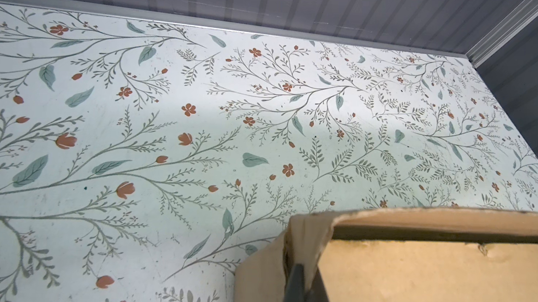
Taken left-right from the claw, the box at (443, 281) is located 7.5 centimetres right.
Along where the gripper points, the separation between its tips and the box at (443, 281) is 2.2 centimetres.
